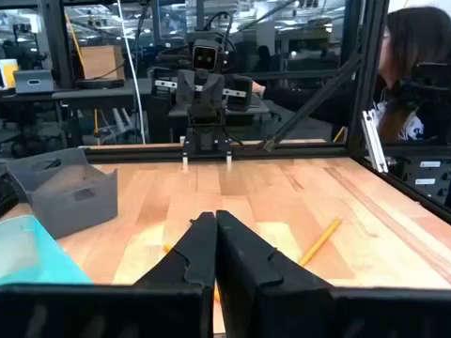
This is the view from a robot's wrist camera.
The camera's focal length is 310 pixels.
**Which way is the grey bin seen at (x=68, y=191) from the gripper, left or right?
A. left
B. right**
A

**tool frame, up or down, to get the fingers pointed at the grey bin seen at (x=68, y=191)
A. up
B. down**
B

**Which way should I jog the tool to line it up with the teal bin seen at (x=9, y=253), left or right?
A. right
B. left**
B

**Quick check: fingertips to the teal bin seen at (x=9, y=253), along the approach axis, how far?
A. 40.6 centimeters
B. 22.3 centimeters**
B

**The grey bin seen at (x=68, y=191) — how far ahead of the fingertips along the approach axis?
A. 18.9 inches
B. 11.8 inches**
B

